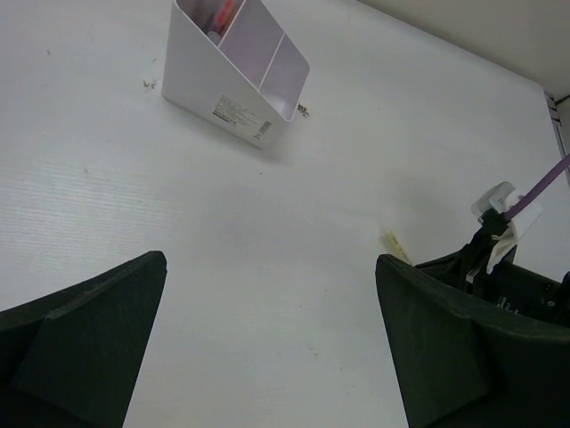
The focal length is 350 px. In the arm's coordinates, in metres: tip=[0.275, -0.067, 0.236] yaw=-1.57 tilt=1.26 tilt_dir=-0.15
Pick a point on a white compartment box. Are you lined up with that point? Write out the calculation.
White compartment box: pixel (242, 84)
Spot straight below the gripper: (182, 307)
Offset right in the picture ≈ 0.022 m
Offset up in the picture ≈ 0.205 m
Picture right, in the arm's axes = (cos(yaw), sin(yaw)) = (cos(-1.57), sin(-1.57)) = (0.001, -1.000)
Picture up, in the arm's axes = (-sin(yaw), cos(yaw)) = (1.000, 0.001)
Move = offset right · picture right + offset up · picture up = 0.022 · (0.001, -1.000) + 0.205 · (1.000, 0.001) = (0.205, -0.022) m
Target = tip + move = (0.275, -0.067) + (0.205, -0.022) = (0.480, -0.089) m
Distance to move = √(0.205² + (-0.022)²) = 0.206 m
Lined up (within 0.02 m)? 0.206 ≥ 0.02, so no
